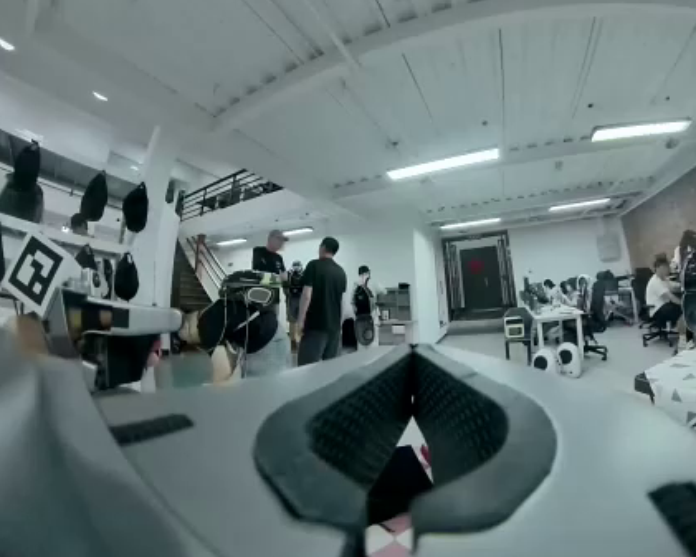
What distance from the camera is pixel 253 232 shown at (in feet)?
19.242

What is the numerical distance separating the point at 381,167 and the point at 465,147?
1158 millimetres

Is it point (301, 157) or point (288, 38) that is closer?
point (288, 38)

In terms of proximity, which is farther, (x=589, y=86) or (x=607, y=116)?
(x=607, y=116)

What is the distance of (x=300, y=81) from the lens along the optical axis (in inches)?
58.84

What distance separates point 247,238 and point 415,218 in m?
4.018

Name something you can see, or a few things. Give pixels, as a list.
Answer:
- cloth (387,554)
- bag (389,481)

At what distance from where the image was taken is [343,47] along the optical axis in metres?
1.122

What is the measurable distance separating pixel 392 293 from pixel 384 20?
3.936 meters

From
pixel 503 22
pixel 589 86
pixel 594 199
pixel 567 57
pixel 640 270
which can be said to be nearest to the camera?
pixel 503 22

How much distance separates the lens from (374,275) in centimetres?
468.8

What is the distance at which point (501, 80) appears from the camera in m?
1.349

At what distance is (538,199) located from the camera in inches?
141.26

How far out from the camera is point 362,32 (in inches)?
46.56

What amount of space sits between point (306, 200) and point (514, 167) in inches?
137.39

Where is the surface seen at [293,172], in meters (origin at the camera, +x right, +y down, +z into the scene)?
(-0.785, -1.385, 3.217)

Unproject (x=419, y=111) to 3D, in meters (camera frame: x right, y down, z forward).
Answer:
(0.605, -1.566, 1.922)

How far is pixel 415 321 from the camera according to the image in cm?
423.4
